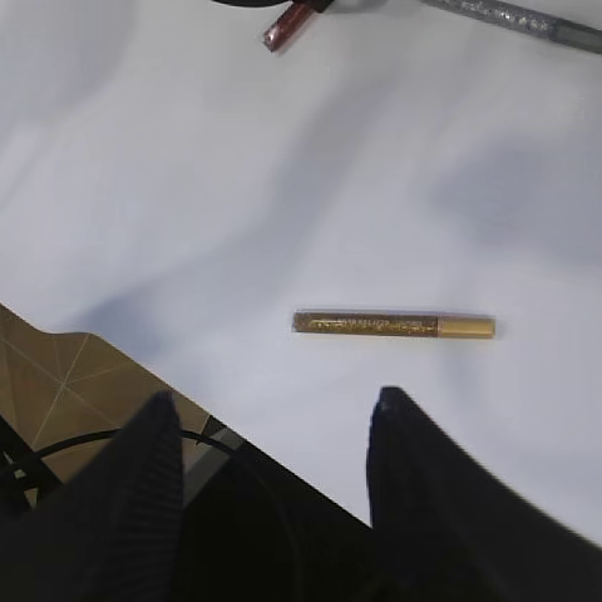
**The gold glue pen: how far in front of the fingers, along the direction the hand points (m)? Use a full sentence.**
Depth-wise, along the approach, the gold glue pen lies in front of the fingers by 0.245 meters.

**How far laterally do the gripper fingers have to travel to be aligned with the gold glue pen (m)? Use a full sentence.**
The side offset from the fingertips to the gold glue pen works out to 0.084 meters right.

